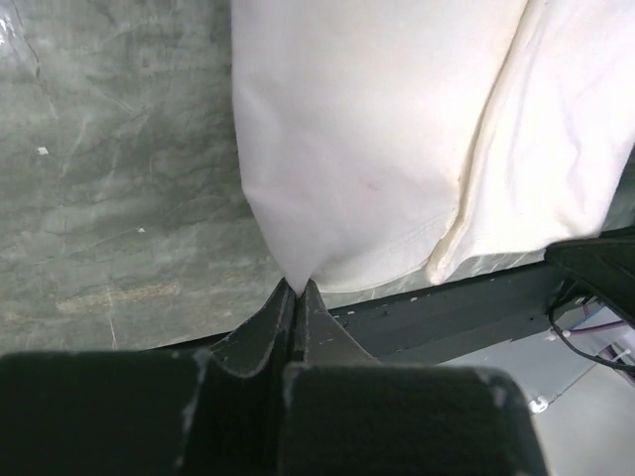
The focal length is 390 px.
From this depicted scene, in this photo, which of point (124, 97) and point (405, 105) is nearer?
point (124, 97)

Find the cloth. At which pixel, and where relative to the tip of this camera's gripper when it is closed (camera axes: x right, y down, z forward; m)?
(377, 149), offset (0.032, -0.057, 0.016)

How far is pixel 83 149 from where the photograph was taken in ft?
0.415

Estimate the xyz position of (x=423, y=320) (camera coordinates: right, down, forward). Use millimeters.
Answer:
(84, 63, 305)

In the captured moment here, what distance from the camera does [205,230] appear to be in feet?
0.552

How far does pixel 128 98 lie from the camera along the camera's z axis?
0.122 meters

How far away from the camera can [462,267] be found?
279 millimetres

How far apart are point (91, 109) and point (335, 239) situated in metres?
0.108

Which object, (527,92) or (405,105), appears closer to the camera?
(405,105)

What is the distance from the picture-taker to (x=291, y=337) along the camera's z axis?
3.53 inches

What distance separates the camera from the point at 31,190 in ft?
0.421

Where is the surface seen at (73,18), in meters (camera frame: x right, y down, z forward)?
(-0.065, -0.060, 0.104)

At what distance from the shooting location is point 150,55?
117mm

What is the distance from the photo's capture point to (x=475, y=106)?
17.4 cm

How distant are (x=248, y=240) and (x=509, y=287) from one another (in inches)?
9.92

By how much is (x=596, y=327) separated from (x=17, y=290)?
578 mm

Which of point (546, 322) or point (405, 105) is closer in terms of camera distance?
point (405, 105)
